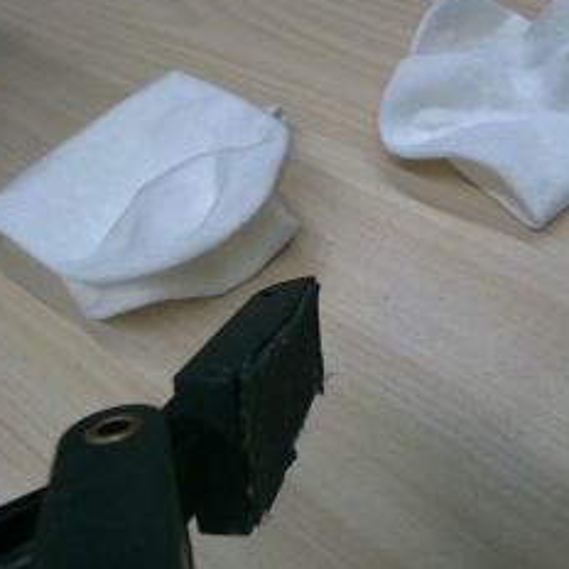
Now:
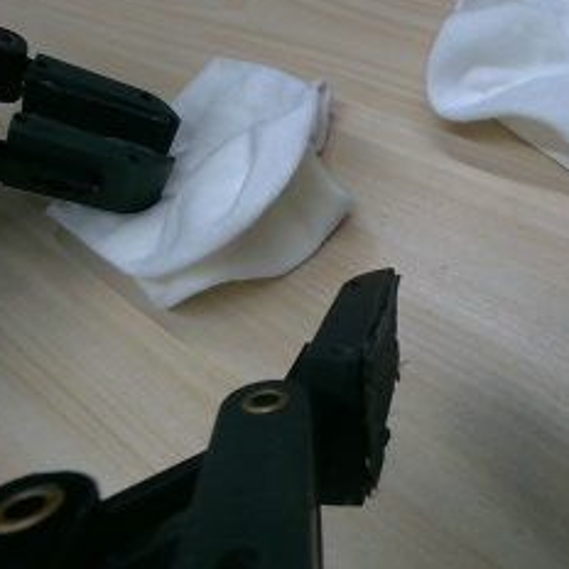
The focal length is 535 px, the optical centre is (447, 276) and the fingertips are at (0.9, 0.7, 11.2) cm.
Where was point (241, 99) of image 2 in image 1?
[203, 119]
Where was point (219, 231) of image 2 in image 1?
[184, 248]
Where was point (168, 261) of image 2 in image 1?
[118, 268]
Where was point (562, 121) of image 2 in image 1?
[505, 165]
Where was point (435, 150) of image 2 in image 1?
[383, 183]
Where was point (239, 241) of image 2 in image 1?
[199, 259]
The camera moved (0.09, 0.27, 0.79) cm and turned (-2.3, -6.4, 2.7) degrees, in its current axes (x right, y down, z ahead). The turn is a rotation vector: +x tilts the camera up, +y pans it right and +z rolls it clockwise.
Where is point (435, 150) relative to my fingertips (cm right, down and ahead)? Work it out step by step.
In image 1: (383, 183)
Lens distortion: small
Without the rotation = (383, 183) rotated by (2.3, 6.4, -2.7) degrees = (438, 163)
Disparity in y = 163 - 150 = 13 px
Pixels from centre = 163 - 276 = -113 px
Depth = (focal length × move down - pixels from centre × move ahead) / disparity = (535 × 0.27 - (-113) × 0.79) / 13 = (144.45 - (-89.27)) / 13 = 233.72 / 13 = 18.0 cm
Right of the camera = (x - centre x) × depth / focal length = (435 - 447) × 18.0 / 535 = -0.4 cm
Down from the camera = (y - centre y) × depth / focal length = (150 - 276) × 18.0 / 535 = -4.2 cm
Offset = (right, down, depth) - fingertips = (-0.4, -4.2, 18.0) - (0.9, 0.7, 11.2) = (-1.3, -4.9, 6.8) cm
Between the fingers? no
